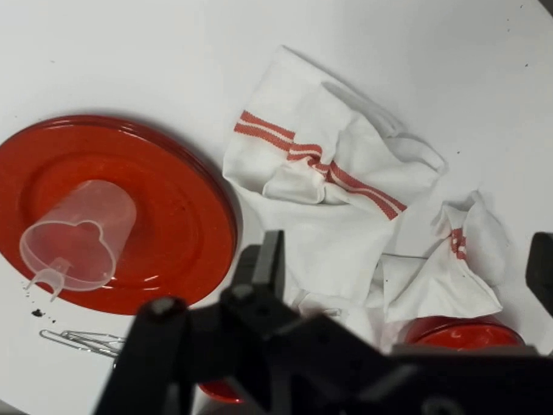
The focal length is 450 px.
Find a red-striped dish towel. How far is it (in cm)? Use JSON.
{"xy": [324, 169], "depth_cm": 44.5}
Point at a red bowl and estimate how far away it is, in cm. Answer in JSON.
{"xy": [457, 333], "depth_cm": 53.3}
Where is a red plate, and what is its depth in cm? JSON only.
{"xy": [67, 151], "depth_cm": 42.2}
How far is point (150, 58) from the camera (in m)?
0.399
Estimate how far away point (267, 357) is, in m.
0.100
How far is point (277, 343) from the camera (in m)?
0.095
